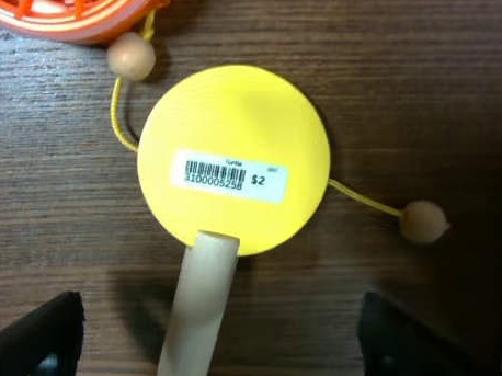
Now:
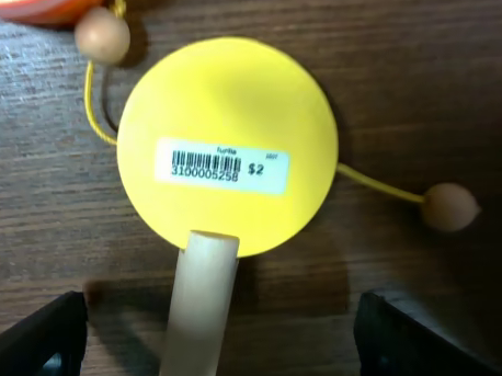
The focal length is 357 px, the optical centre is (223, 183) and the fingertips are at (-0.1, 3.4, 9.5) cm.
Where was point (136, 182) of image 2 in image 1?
[153, 186]
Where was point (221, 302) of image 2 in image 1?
[221, 294]
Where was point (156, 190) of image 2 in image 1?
[170, 194]
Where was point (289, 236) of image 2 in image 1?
[284, 239]
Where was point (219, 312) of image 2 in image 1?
[218, 303]
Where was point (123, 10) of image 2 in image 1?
[150, 35]
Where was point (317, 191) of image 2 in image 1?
[310, 201]
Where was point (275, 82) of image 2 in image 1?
[279, 104]
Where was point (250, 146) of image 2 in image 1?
[254, 159]
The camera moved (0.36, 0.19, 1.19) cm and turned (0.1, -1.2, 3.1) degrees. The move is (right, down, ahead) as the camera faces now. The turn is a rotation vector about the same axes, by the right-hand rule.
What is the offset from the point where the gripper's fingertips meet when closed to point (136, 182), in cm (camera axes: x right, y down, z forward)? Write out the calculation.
Same point in image 1: (153, 186)
Lens distortion: small
With the camera's turn undone = (153, 186) rotated by (-0.1, 1.2, -3.1) degrees = (161, 190)
Disparity in x = 161 − 136 = 25 px
Pixels from centre = 161 − 223 = -62 px
Depth = (focal length × move right − pixels from centre × move ahead) / disparity = (357 × 0.36 − (-62) × 1.19) / 25 = (128.52 − (-73.78)) / 25 = 202.3 / 25 = 8.1 cm
Right of the camera = (x − centre x) × depth / focal length = (136 − 223) × 8.1 / 357 = -2.0 cm
Down from the camera = (y − centre y) × depth / focal length = (182 − 183) × 8.1 / 357 = 0.0 cm
From the fingertips = (right, down, depth) − fingertips = (-2.0, 0.0, 8.1) − (-0.1, 3.4, 9.5) = (-1.9, -3.4, -1.4) cm
Between the fingers? no
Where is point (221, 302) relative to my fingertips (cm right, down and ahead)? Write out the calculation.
Same point in image 1: (221, 294)
Lens distortion: small
With the camera's turn undone = (221, 294) rotated by (-0.1, 1.2, -3.1) degrees = (235, 294)
Disparity in x = 235 − 221 = 14 px
Pixels from centre = 235 − 223 = 12 px
Depth = (focal length × move right − pixels from centre × move ahead) / disparity = (357 × 0.36 − 12 × 1.19) / 14 = (128.52 − 14.28) / 14 = 114.24 / 14 = 8.2 cm
Right of the camera = (x − centre x) × depth / focal length = (221 − 223) × 8.2 / 357 = 0.0 cm
Down from the camera = (y − centre y) × depth / focal length = (302 − 183) × 8.2 / 357 = 2.7 cm
From the fingertips = (right, down, depth) − fingertips = (0.0, 2.7, 8.2) − (-0.1, 3.4, 9.5) = (0.1, -0.7, -1.3) cm
Between the fingers? maybe
